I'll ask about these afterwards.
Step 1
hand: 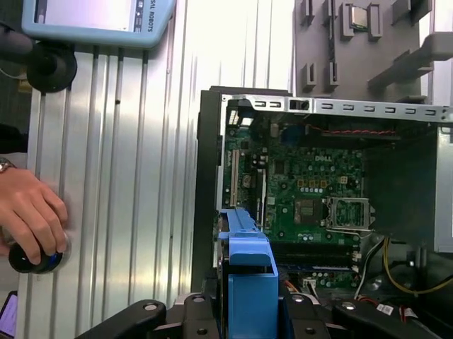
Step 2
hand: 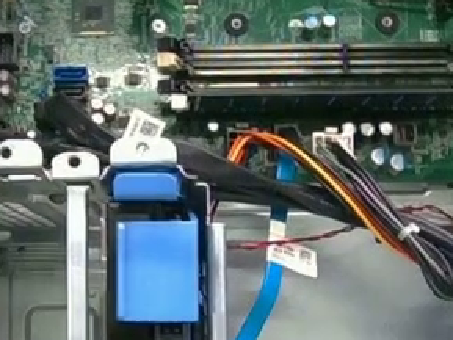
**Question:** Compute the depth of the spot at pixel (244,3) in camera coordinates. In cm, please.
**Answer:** approx. 32cm

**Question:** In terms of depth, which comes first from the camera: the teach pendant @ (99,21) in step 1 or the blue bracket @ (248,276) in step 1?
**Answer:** the blue bracket

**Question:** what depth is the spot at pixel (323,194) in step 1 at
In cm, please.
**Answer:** approx. 44cm

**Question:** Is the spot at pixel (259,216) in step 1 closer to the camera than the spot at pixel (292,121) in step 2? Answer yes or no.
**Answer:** no

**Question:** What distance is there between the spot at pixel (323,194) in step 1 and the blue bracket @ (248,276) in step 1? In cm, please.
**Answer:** approx. 35cm

